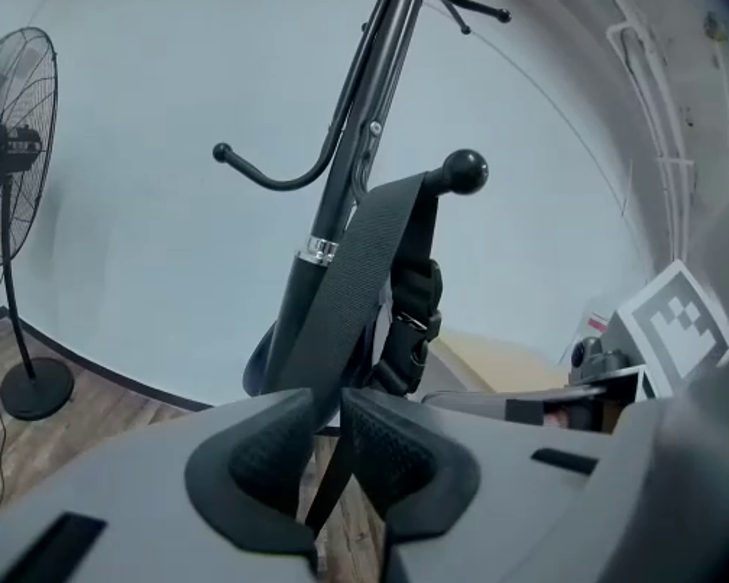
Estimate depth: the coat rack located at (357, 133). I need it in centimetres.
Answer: 17.1 cm, roughly.
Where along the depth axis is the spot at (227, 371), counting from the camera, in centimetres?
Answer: It's about 81.8 cm away.
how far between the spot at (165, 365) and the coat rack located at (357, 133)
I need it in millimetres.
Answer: Looks like 1170 mm.
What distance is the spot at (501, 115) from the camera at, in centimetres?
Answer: About 80.5 cm from the camera.
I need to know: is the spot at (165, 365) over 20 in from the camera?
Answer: Yes
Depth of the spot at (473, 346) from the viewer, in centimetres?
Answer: About 88.7 cm.
